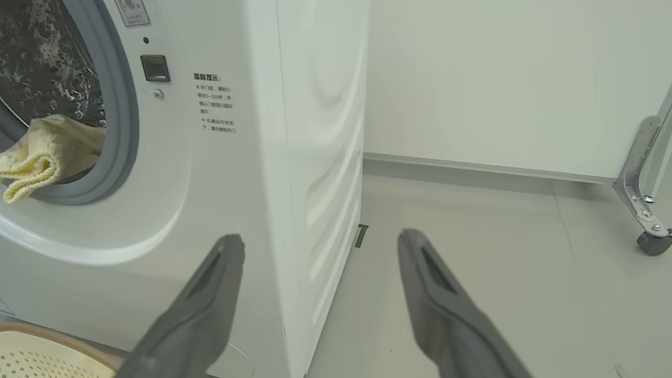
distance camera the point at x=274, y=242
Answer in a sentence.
I'd estimate 36.3 cm.
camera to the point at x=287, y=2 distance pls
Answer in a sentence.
The camera is 30.6 cm from the point at x=287, y=2.
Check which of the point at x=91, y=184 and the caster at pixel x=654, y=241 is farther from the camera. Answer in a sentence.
The caster at pixel x=654, y=241 is deeper.
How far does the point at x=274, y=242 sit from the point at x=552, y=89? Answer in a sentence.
It comes to 72.9 cm.
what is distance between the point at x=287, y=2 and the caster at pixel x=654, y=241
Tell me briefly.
Roughly 85.1 cm.
